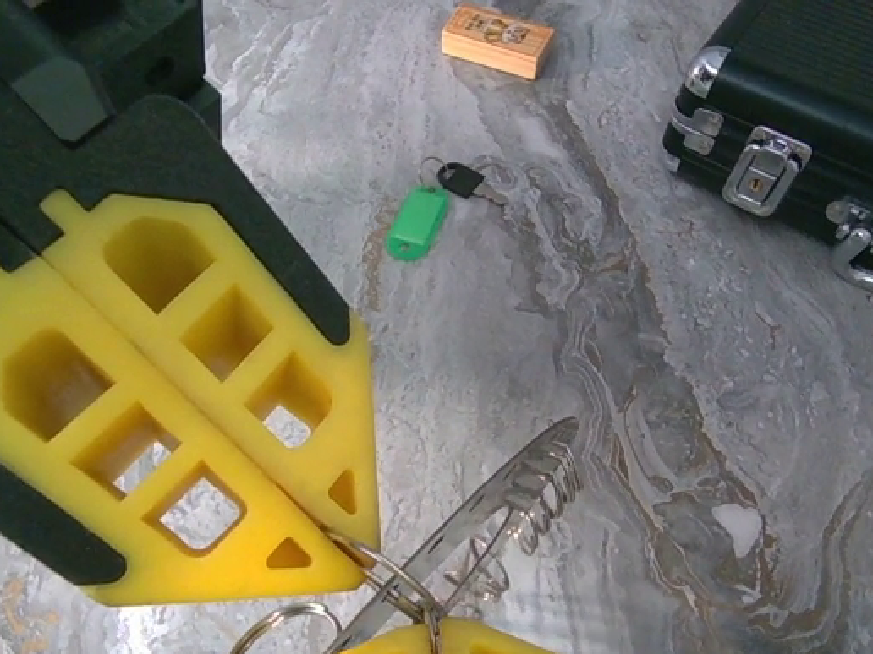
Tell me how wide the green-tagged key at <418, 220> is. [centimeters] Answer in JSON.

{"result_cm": 2.2}

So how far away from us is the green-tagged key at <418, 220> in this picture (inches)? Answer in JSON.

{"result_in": 13.1}

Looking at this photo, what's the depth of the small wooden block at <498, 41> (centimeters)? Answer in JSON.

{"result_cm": 37.5}

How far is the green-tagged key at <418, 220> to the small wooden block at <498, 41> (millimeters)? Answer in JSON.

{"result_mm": 130}

